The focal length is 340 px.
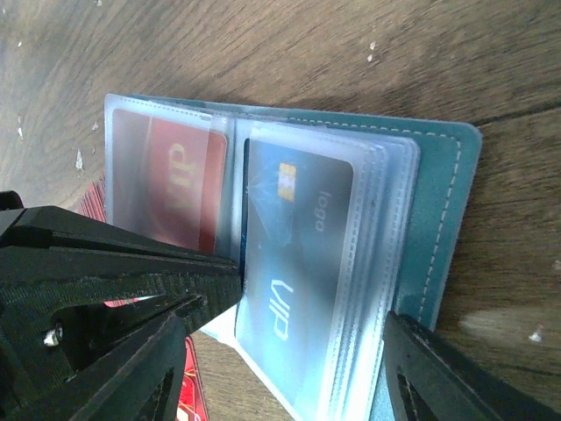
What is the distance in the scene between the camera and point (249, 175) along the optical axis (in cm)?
12.0

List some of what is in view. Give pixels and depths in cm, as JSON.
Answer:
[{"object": "red card", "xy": [174, 180], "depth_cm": 13.8}, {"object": "teal card holder", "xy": [449, 201], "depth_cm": 8.2}]

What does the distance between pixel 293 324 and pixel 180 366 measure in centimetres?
3.7

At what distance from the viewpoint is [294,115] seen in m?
0.115

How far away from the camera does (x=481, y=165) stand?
3.27 inches

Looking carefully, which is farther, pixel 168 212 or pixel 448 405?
pixel 168 212

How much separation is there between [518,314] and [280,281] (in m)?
0.066

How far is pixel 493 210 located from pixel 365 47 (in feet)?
0.186

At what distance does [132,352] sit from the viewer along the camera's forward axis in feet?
0.229

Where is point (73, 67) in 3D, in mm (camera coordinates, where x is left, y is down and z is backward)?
(149, -103, -245)

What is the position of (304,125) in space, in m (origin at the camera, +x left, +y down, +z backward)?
(-0.008, -0.026, -0.107)

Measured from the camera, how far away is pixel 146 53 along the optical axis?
0.581 feet

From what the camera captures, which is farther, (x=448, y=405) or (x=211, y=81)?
(x=211, y=81)

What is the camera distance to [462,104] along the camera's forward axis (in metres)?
0.084

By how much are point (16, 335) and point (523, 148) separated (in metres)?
0.140

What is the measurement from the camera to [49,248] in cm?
10.8

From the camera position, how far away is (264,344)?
0.126 metres

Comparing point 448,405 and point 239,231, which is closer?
point 448,405
